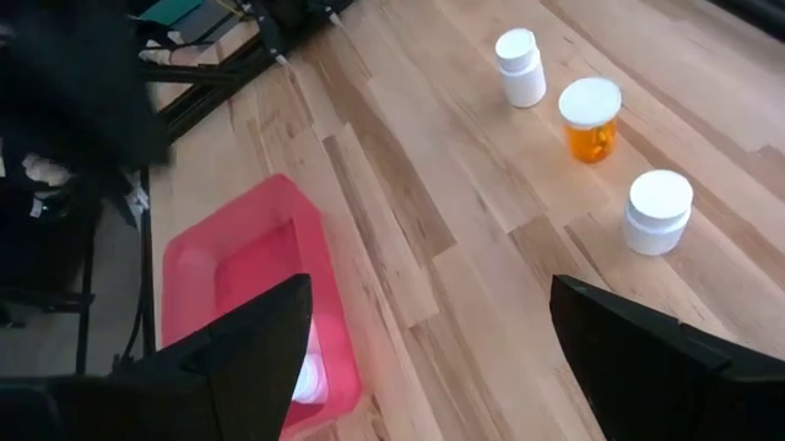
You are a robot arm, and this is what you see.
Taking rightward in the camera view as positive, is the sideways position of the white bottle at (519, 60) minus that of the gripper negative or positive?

positive

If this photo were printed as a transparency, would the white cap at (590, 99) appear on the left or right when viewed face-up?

right

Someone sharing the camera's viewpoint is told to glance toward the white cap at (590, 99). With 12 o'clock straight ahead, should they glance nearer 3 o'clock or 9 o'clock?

3 o'clock

